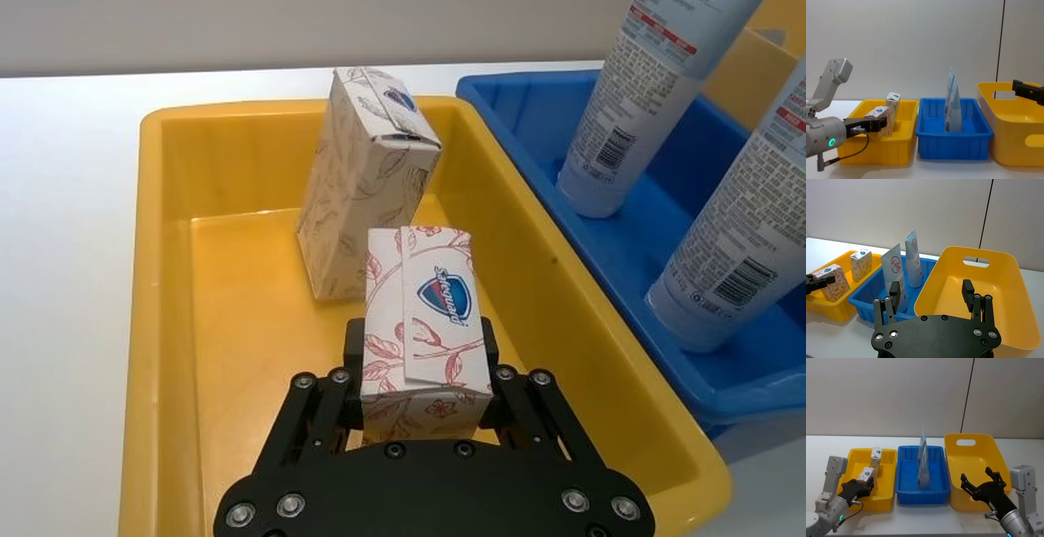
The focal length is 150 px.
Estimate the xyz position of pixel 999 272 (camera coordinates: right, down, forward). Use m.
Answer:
(0.217, 0.014, 0.427)

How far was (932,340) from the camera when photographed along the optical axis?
0.350 ft

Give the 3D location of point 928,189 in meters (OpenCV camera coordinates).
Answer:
(0.010, -0.277, 0.517)

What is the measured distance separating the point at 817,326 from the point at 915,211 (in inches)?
19.07

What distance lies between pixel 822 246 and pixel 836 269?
482 millimetres

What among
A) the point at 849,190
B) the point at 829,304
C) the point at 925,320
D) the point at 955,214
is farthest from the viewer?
the point at 849,190

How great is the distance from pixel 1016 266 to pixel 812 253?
820mm

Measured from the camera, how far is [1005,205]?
0.466 metres

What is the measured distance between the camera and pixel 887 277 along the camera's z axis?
0.301 m

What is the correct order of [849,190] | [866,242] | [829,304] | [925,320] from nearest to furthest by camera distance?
1. [925,320]
2. [829,304]
3. [849,190]
4. [866,242]

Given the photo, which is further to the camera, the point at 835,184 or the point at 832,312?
the point at 835,184

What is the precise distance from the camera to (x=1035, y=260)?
51.5 cm

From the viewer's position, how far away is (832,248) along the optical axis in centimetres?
71.3

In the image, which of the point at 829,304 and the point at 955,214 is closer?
the point at 829,304

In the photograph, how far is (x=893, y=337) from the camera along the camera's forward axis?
0.360ft

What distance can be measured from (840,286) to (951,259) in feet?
1.080

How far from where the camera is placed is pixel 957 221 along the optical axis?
1.784ft

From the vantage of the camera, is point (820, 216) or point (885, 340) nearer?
point (885, 340)

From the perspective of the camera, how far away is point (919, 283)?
1.500ft

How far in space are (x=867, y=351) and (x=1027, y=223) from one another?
58.2 centimetres

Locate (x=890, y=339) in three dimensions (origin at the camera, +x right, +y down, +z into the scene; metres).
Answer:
(-0.026, 0.054, 0.108)

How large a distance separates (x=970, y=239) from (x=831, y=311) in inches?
19.67

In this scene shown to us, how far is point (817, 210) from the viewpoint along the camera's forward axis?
73.1 cm
